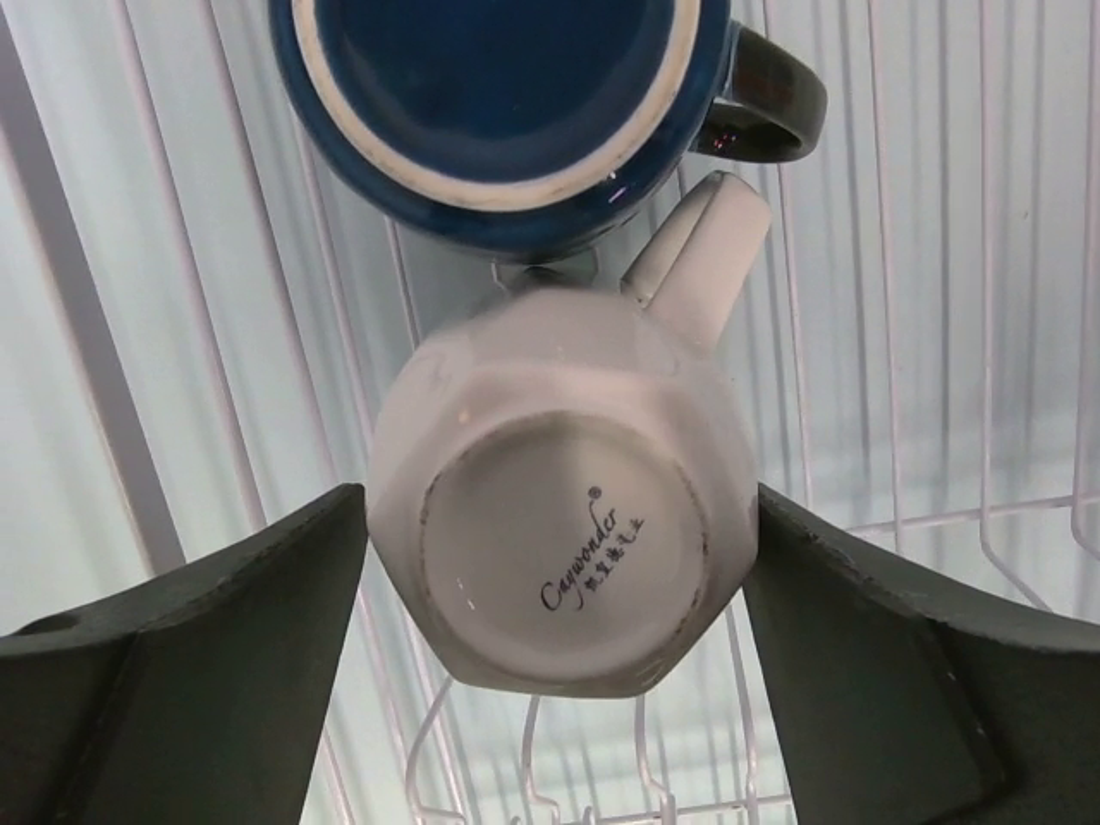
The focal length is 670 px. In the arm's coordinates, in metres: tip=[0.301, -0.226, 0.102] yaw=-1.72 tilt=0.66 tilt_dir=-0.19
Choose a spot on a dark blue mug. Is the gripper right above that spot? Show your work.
Dark blue mug: at (509, 128)
Where the gripper would land: (547, 497)
Error right in the picture ≈ -0.006 m
Error up in the picture ≈ 0.074 m
Picture right, in the arm's axes = (cos(yaw), sin(yaw)) = (cos(-1.72), sin(-1.72)) = (-0.149, -0.989)
Picture up, in the arm's axes = (-sin(yaw), cos(yaw)) = (0.989, -0.149)
Move = error right · picture right + error up · picture up = -0.006 · (-0.149, -0.989) + 0.074 · (0.989, -0.149) = (0.074, -0.005) m
Goal = tip + move = (0.301, -0.226) + (0.074, -0.005) = (0.375, -0.231) m
Distance to move = √(0.074² + (-0.005)²) = 0.074 m
Lined up (within 0.02 m)? 0.074 ≥ 0.02, so no
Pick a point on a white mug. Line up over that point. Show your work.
White mug: at (562, 480)
Where the gripper would land: (547, 497)
Error right in the picture ≈ 0.002 m
Error up in the picture ≈ 0.018 m
Picture right, in the arm's axes = (cos(yaw), sin(yaw)) = (cos(-1.72), sin(-1.72)) = (-0.149, -0.989)
Picture up, in the arm's axes = (-sin(yaw), cos(yaw)) = (0.989, -0.149)
Move = error right · picture right + error up · picture up = 0.002 · (-0.149, -0.989) + 0.018 · (0.989, -0.149) = (0.018, -0.005) m
Goal = tip + move = (0.301, -0.226) + (0.018, -0.005) = (0.319, -0.231) m
Distance to move = √(0.018² + (-0.005)²) = 0.019 m
Lined up to begin with (within 0.02 m)? 0.019 < 0.02, so yes
